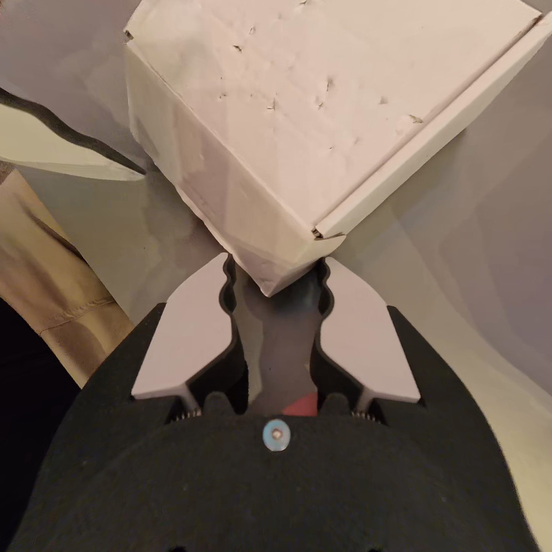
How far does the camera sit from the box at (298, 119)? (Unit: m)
Around 0.099 metres.
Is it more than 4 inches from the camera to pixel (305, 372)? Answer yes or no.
Yes.
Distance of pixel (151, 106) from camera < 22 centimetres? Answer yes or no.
Yes.
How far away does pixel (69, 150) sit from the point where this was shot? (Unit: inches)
It's about 4.0 inches away.
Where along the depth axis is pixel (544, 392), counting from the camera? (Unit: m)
0.116 metres from the camera.
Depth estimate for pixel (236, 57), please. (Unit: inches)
Depth: 4.2 inches.
